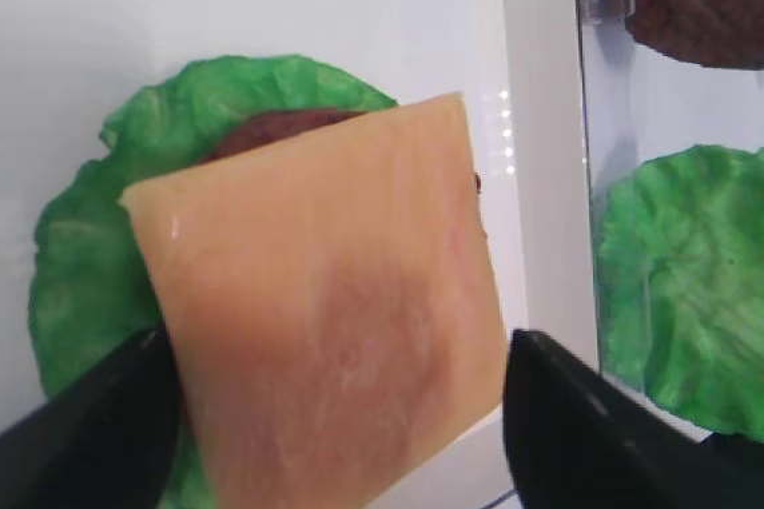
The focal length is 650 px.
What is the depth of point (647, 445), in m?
0.079
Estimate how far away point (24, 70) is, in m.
0.149
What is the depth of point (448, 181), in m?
0.158
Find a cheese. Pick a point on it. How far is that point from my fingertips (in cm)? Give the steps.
Where the fingertips would meet: pixel (343, 353), depth ≈ 12.1 cm
Cheese: pixel (325, 354), depth ≈ 13.7 cm
Forward = object depth - fingertip depth = 13.7 - 12.1 = 1.6 cm
Right of the fingertips ≈ -0.4 cm
Down from the fingertips ≈ 0.4 cm
Total distance = √(forward² + right² + down²) = √(1.6² + (-0.4)² + 0.4²) = 1.7 cm
